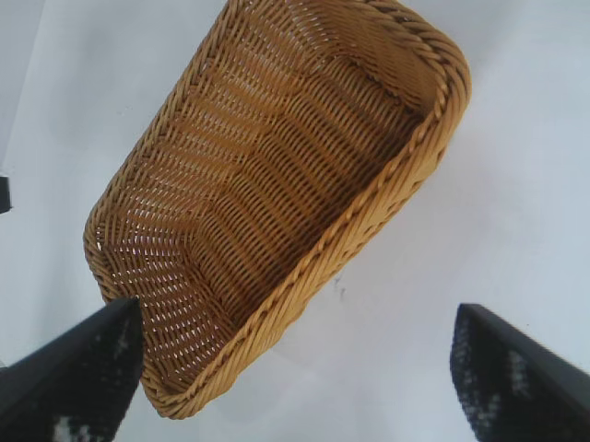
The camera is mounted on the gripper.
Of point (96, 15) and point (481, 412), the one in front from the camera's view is point (481, 412).
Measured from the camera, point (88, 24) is 57.0cm away.
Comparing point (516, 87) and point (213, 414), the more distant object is point (213, 414).
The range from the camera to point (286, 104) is 37.2cm.
